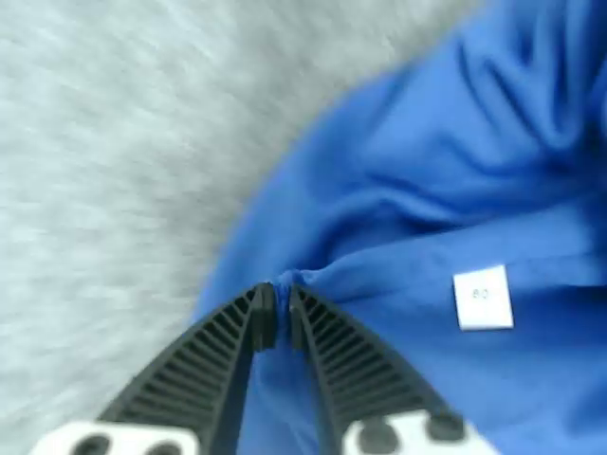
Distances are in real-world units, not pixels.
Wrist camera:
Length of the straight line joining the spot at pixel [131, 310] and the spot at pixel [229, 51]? 11.1 centimeters
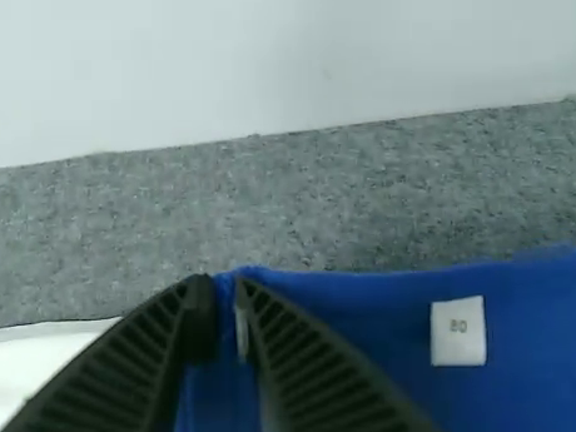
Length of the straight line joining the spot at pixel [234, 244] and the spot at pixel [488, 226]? 15.0 centimeters
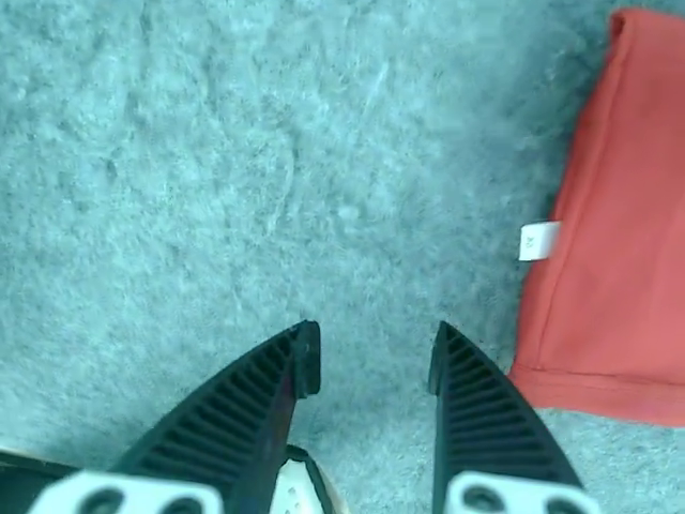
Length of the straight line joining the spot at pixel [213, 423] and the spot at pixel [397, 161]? 14.3 centimeters
